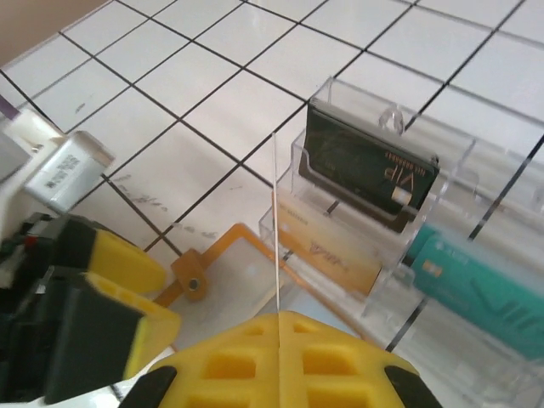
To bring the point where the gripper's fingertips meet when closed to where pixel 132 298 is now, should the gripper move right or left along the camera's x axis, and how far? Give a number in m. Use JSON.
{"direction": "left", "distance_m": 0.076}

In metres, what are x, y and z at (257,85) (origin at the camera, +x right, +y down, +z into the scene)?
(-0.016, -0.137, 0.377)

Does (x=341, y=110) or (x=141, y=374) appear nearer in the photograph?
(x=341, y=110)

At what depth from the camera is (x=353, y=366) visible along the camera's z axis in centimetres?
6.7

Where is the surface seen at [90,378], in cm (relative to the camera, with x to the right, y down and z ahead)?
(-8.7, 8.3, 16.0)

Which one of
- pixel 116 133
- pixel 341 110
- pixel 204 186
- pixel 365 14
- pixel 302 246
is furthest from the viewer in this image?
pixel 365 14

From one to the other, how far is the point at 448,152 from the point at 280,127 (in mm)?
159

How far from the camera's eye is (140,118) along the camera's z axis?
38.1 centimetres

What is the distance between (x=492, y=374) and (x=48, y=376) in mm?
252

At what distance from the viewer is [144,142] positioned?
36.1 centimetres

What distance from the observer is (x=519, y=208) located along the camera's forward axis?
0.262 metres

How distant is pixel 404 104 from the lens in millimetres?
332

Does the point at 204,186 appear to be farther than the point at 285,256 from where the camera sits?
Yes

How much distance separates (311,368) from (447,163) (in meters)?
0.275

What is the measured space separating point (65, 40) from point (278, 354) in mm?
588

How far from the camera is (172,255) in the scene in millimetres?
289

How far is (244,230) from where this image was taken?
285 mm

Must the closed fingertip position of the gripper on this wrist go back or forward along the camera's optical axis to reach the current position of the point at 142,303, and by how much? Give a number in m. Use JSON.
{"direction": "forward", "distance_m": 0.087}

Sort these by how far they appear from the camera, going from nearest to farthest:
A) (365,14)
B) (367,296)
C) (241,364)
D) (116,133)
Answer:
1. (241,364)
2. (367,296)
3. (116,133)
4. (365,14)

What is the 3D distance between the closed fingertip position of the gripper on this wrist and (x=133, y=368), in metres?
0.116

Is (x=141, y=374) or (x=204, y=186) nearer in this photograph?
(x=141, y=374)

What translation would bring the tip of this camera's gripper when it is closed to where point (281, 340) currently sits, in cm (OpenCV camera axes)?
(0.0, -0.5, -2.0)

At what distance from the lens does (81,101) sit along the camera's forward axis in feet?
1.350

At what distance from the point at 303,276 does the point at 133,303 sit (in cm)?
12.9

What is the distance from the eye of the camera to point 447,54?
0.356 m

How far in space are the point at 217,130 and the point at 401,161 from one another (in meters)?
0.215

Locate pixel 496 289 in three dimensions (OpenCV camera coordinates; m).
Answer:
(0.119, 0.043, 0.175)
